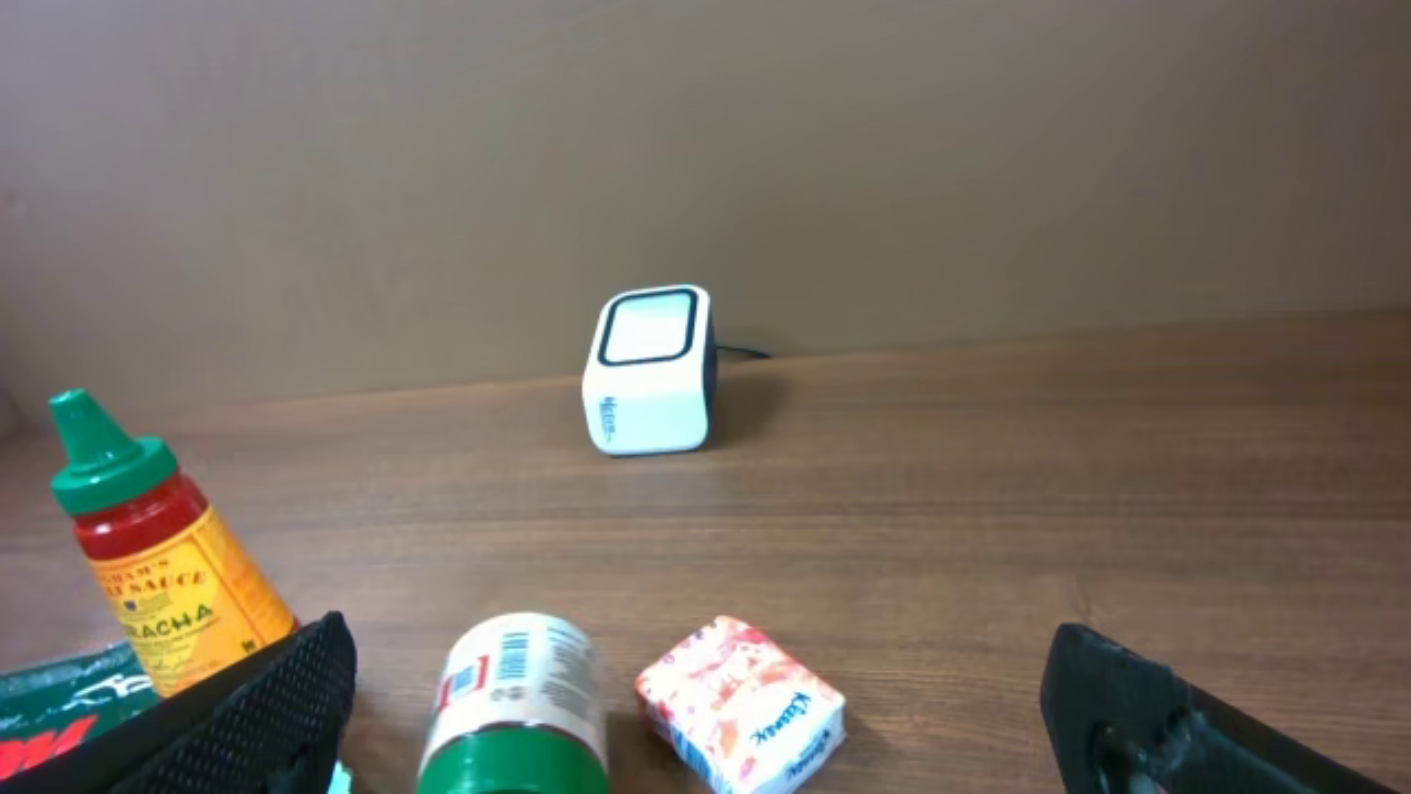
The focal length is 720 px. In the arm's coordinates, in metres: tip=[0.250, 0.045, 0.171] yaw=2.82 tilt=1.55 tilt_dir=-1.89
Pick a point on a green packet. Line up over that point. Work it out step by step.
Green packet: pixel (71, 695)
Where the gripper would land: below the picture
Gap right in the picture ≈ -0.360 m
Gap up in the picture ≈ 0.188 m
Picture right, in the arm's axes = (cos(yaw), sin(yaw)) = (cos(2.82), sin(2.82)) = (-0.949, 0.316)
Picture up, in the arm's axes = (-sin(yaw), cos(yaw)) = (-0.316, -0.949)
Move = gap right × picture right + gap up × picture up = -0.360 × (-0.949, 0.316) + 0.188 × (-0.316, -0.949) = (0.282, -0.292) m
New position = tip + move = (0.250, 0.045) + (0.282, -0.292) = (0.532, -0.247) m
Distance to move = √(0.282² + (-0.292)²) = 0.406 m
Lined up to begin with (within 0.02 m)? 0.406 ≥ 0.02, so no
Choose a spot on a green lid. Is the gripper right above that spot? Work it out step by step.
Green lid: pixel (120, 466)
Where the gripper would land: below the picture
Gap right in the picture ≈ -0.237 m
Gap up in the picture ≈ 0.165 m
Picture right, in the arm's axes = (cos(yaw), sin(yaw)) = (cos(2.82), sin(2.82)) = (-0.949, 0.316)
Picture up, in the arm's axes = (-sin(yaw), cos(yaw)) = (-0.316, -0.949)
Move = gap right × picture right + gap up × picture up = -0.237 × (-0.949, 0.316) + 0.165 × (-0.316, -0.949) = (0.173, -0.231) m
New position = tip + move = (0.250, 0.045) + (0.173, -0.231) = (0.423, -0.186) m
Distance to move = √(0.173² + (-0.231)²) = 0.289 m
Lined up (within 0.02 m)? 0.289 ≥ 0.02, so no
